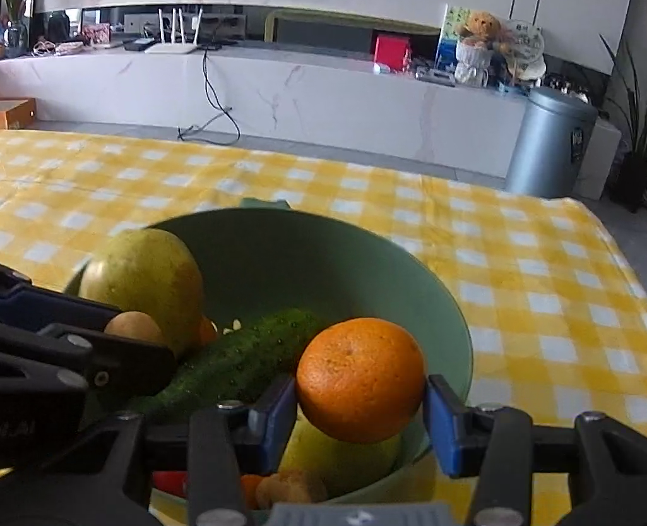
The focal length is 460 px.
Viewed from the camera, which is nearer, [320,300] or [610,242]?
[320,300]

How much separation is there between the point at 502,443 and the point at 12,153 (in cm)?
67.0

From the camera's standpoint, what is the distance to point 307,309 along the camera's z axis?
295 millimetres

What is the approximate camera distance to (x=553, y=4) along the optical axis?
149.8 centimetres

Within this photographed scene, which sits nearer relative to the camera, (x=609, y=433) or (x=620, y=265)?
(x=609, y=433)

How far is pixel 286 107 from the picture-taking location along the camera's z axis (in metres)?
1.67

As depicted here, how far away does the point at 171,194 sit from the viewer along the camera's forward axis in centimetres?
46.0

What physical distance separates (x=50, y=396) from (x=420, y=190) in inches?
19.08

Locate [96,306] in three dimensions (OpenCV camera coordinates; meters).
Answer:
(-0.083, 0.015, 0.158)

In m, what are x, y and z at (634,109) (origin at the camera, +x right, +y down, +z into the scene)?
(1.199, -0.613, 1.487)

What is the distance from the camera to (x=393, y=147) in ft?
5.54

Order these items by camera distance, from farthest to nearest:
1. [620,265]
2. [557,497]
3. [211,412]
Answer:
[620,265], [557,497], [211,412]

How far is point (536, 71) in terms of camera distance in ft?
5.20

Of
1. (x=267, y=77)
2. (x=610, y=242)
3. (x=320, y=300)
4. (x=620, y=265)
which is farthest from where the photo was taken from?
(x=267, y=77)

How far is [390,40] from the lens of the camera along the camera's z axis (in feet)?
5.42

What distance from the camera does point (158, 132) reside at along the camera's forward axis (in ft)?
5.67

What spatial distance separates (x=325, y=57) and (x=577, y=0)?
104.5cm

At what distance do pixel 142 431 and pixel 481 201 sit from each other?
0.49m

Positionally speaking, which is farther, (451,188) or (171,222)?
(451,188)

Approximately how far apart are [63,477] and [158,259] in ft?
0.48

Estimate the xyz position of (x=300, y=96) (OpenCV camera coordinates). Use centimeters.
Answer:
(-9.1, -60.0, 164.5)

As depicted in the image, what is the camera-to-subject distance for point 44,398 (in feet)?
0.25

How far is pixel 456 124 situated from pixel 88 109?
149.7 cm
